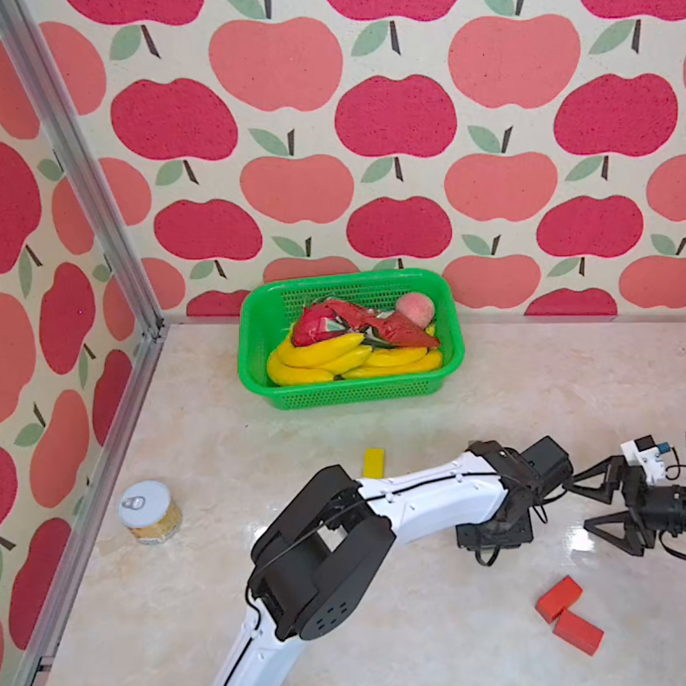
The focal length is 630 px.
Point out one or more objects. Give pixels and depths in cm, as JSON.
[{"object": "pink peach", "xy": [419, 306], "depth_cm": 115.6}, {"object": "yellow banana bunch", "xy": [331, 359], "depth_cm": 106.4}, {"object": "red snack bag", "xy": [335, 319], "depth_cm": 109.9}, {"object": "green plastic basket", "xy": [271, 304], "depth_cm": 115.3}, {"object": "small tin can", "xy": [147, 508], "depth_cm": 91.8}]
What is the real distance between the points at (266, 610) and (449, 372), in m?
0.566
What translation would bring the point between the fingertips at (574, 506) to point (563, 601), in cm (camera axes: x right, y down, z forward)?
-1.8, 12.9, -1.1
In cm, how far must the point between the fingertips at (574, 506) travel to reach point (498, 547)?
14.1
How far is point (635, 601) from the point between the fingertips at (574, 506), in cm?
16.2
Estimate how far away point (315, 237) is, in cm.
113.7
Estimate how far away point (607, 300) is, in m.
1.253
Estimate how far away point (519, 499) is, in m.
0.691
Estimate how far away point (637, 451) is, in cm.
88.2
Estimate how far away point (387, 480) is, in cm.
59.3
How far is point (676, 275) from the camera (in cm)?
120.8
